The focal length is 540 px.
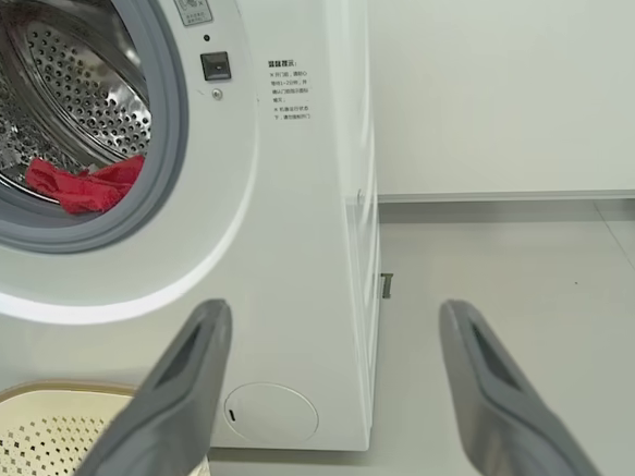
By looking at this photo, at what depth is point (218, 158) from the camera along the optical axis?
1.455 ft

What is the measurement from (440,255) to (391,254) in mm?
88

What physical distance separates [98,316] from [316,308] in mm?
220

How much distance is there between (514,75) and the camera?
0.911 metres

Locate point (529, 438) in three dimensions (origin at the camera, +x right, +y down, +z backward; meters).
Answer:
(0.029, 0.027, -0.071)

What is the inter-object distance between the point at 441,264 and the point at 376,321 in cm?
25.1

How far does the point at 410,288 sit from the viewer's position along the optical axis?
0.899m

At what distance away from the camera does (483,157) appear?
992 millimetres

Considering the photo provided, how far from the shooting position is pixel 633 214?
105.5 cm

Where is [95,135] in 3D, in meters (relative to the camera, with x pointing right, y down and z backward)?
(-0.324, -0.149, -0.787)

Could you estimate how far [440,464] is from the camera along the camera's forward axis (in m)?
0.585

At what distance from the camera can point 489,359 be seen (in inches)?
3.41

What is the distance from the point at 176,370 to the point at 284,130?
33.8 cm

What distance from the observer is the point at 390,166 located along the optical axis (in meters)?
1.023

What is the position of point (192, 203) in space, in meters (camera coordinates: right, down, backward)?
(-0.108, -0.030, -0.467)

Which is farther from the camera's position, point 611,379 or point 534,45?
point 534,45

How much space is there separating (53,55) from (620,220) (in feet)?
3.325

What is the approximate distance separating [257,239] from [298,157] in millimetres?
83

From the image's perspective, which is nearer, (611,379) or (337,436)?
(337,436)

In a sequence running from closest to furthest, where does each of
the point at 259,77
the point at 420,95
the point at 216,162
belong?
the point at 259,77 → the point at 216,162 → the point at 420,95

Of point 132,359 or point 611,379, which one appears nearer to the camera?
point 132,359

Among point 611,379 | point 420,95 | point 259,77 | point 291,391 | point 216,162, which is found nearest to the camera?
point 259,77

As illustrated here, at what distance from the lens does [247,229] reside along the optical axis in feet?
1.483
